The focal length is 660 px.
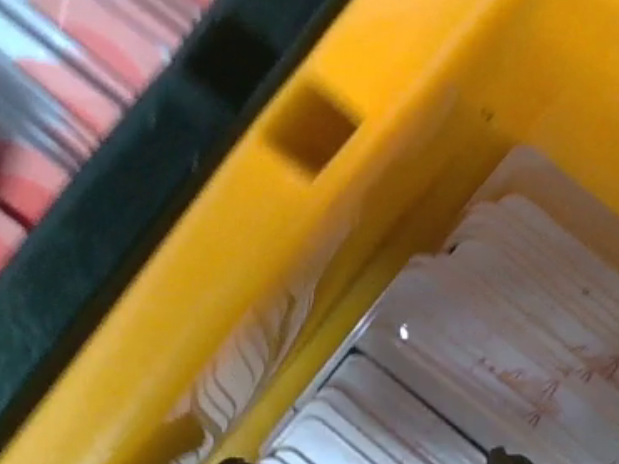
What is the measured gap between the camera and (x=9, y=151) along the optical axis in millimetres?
152

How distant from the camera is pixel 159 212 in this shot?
131 mm

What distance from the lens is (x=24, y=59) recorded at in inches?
5.96

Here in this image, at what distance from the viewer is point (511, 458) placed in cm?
8.7

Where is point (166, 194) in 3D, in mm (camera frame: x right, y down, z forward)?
(-28, -7, 131)

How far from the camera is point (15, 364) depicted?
13.5cm

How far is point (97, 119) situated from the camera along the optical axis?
0.147 meters

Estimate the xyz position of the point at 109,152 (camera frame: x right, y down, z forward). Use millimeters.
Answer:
(-39, -15, 134)

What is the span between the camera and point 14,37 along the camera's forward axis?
0.152 metres

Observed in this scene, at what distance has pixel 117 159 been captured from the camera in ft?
0.437

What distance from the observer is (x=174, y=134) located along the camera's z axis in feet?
0.429

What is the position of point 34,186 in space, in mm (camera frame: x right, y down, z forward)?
(-60, -10, 150)
